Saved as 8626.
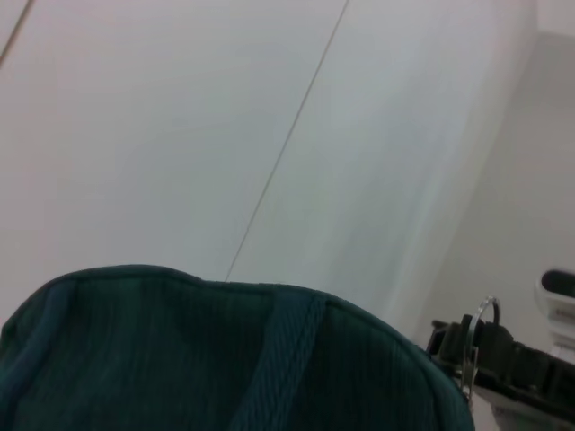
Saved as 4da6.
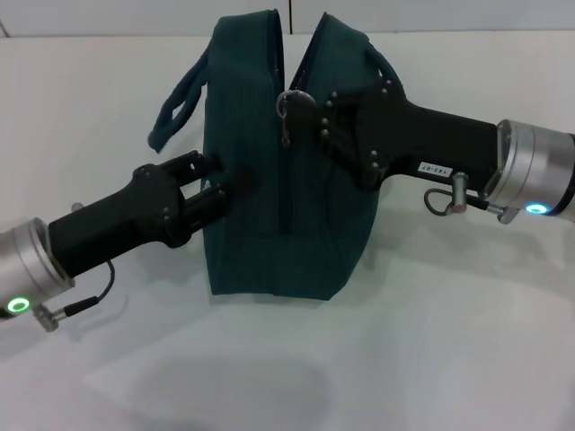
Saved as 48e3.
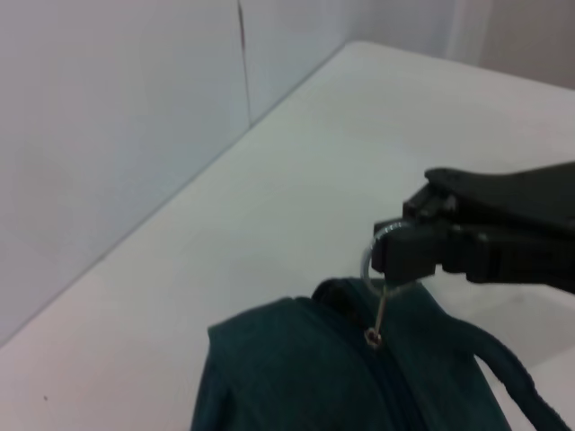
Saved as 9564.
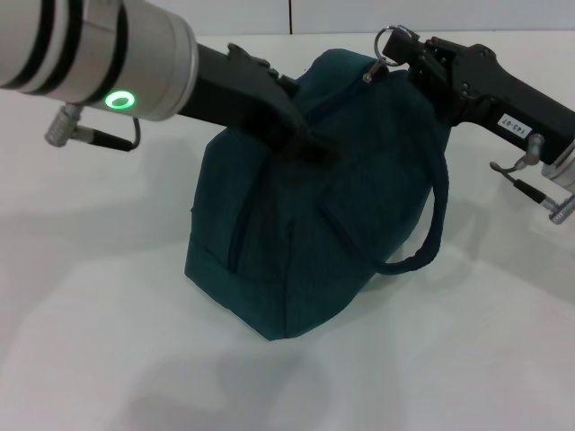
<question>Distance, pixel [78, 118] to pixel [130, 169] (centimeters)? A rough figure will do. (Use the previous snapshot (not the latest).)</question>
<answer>About 8 cm</answer>
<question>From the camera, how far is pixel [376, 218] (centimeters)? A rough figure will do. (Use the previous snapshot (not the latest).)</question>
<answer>About 53 cm</answer>
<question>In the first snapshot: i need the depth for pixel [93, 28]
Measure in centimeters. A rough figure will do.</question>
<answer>About 42 cm</answer>
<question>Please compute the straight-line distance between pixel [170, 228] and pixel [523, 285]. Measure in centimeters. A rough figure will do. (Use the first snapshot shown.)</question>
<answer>About 111 cm</answer>
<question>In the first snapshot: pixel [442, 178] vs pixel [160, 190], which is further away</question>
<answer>Pixel [442, 178]</answer>
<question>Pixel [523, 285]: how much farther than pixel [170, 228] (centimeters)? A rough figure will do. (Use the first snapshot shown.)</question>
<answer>About 83 cm</answer>
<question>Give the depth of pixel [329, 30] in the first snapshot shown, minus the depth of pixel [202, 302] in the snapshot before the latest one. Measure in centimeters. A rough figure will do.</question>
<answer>21 cm</answer>
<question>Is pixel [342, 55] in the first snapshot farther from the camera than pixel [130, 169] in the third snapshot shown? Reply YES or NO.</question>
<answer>YES</answer>
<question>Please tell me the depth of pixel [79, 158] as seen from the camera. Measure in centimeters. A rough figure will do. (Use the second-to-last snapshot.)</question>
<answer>About 43 cm</answer>
